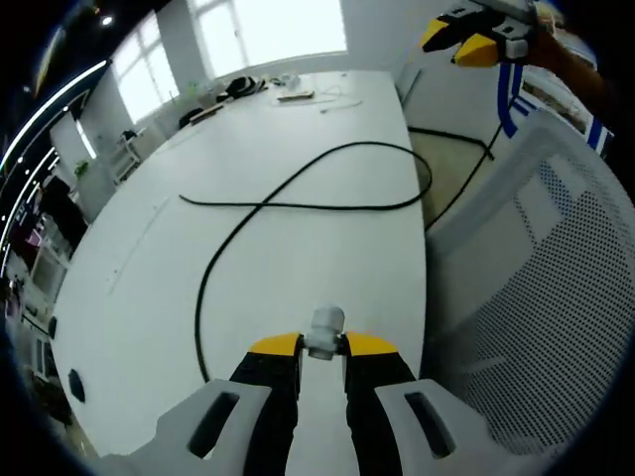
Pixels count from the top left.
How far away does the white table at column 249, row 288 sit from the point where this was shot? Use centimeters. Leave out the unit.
25.0

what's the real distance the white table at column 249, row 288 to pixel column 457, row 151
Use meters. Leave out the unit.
2.354

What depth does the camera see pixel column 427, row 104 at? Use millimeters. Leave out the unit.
1667

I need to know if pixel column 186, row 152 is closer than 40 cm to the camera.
no

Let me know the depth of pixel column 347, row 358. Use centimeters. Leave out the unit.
8.6

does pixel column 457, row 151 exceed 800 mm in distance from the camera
yes

